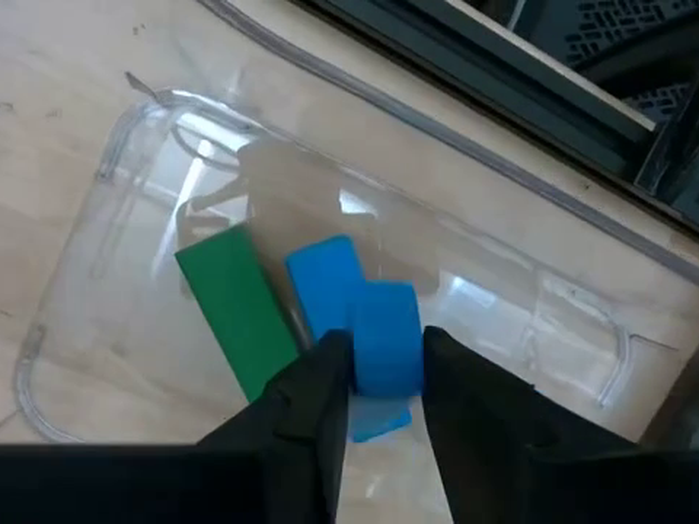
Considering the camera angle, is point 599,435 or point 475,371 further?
point 475,371

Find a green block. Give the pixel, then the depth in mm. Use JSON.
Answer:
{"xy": [233, 315], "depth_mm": 162}

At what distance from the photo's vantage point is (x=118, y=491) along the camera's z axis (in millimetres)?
35

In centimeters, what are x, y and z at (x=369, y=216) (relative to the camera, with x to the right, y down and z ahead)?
(0.7, -1.7, 18.0)

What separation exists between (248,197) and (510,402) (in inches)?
5.07

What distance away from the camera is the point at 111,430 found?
183 mm

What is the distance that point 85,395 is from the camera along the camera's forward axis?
7.08 inches

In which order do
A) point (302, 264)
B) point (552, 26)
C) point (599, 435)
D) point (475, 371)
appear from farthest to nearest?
point (552, 26) → point (302, 264) → point (475, 371) → point (599, 435)

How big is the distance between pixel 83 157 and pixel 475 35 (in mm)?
141

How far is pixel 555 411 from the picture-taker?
6.8 centimetres

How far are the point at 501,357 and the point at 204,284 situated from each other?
12.2cm

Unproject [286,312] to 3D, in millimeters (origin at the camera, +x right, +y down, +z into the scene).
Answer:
(-24, 19, 181)

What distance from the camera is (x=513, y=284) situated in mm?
191

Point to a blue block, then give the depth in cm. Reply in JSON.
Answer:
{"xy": [385, 338], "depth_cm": 9.9}

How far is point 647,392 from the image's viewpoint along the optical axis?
206 mm

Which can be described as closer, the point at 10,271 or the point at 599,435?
the point at 599,435

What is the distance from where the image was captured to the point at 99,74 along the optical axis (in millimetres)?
161

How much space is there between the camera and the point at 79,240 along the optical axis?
0.558 ft

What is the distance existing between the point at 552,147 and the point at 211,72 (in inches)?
5.11
